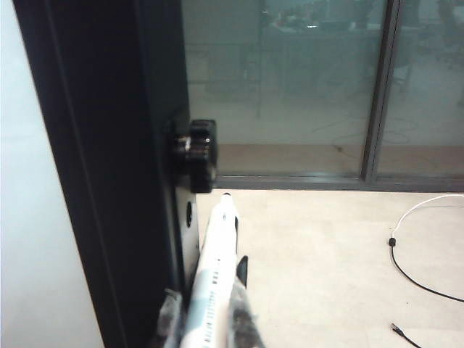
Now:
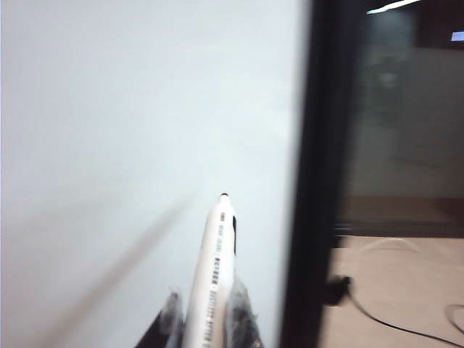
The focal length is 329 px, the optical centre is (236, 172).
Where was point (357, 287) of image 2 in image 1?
[400, 250]
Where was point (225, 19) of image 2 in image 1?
out of view
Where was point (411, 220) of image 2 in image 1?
out of view
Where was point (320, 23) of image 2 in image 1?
out of view
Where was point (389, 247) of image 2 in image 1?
[446, 205]
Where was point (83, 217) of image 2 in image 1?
out of view
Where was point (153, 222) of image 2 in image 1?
out of view
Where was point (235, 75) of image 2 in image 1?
out of view
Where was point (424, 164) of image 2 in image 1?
out of view
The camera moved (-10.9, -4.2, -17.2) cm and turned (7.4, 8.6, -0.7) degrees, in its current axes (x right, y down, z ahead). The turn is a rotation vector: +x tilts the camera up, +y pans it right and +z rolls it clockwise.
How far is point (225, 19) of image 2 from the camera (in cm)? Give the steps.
In image 1: out of view, so can't triangulate
Depth ≈ 20.8 cm
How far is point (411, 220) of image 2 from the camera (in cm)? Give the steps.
In image 1: out of view, so can't triangulate
Depth ≈ 217.8 cm
